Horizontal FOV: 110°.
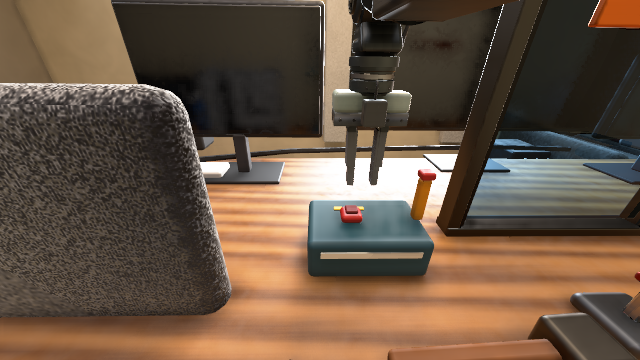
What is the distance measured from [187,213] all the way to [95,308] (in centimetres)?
26.6

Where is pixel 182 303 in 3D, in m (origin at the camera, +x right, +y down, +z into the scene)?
(-0.225, 0.202, 0.372)

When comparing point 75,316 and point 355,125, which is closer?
point 355,125

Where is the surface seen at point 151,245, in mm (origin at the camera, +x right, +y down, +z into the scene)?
(-232, 90, 315)

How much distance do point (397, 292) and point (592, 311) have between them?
1.009 feet

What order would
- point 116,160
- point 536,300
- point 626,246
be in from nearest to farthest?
point 116,160, point 536,300, point 626,246

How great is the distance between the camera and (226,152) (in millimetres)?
2853

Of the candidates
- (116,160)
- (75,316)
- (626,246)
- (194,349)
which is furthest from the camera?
(626,246)

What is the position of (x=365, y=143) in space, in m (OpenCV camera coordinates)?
(0.565, -0.453, 2.832)

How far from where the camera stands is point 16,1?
2.13m

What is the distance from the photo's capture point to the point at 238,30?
64.0 cm

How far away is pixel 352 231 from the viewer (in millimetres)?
447

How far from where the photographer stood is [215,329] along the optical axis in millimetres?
367

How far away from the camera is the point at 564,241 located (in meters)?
0.56

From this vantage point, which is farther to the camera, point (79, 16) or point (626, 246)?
point (79, 16)

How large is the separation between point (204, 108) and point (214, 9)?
274 mm

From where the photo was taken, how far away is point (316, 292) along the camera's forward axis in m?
0.43

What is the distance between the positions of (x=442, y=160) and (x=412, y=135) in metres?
1.97

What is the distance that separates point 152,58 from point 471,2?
0.82 m

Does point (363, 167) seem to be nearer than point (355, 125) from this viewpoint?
No

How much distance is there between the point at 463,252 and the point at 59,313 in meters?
0.78

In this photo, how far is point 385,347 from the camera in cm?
34.7

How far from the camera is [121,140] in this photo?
24.6 centimetres
